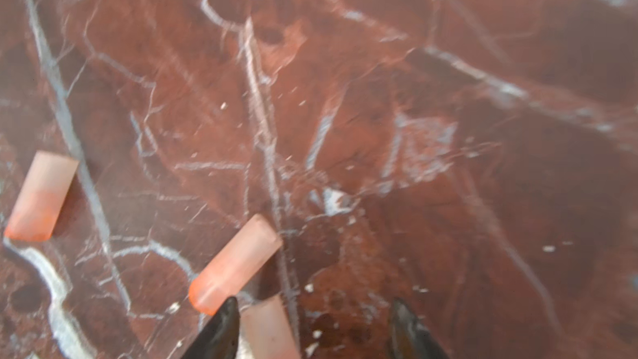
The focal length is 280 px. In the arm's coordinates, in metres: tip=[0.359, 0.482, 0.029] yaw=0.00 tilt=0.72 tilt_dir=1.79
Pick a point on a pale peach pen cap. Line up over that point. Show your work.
Pale peach pen cap: at (53, 168)
Going straight down, the gripper lands at: (313, 299)
Offset right in the picture ≈ -0.120 m
Offset up in the picture ≈ 0.051 m
Picture right, in the arm's axes = (cos(yaw), sin(yaw)) = (cos(0.00), sin(0.00)) = (1.000, 0.000)
Picture up, in the arm's axes = (-sin(yaw), cos(yaw)) = (0.000, 1.000)
Move = offset right · picture right + offset up · picture up = -0.120 · (1.000, 0.000) + 0.051 · (0.000, 1.000) = (-0.120, 0.051) m
Target = tip + move = (0.359, 0.482) + (-0.120, 0.051) = (0.239, 0.533) m
Length of the move = √((-0.120)² + 0.051²) = 0.130 m
Lined up to begin with (within 0.02 m)? 0.130 ≥ 0.02, so no
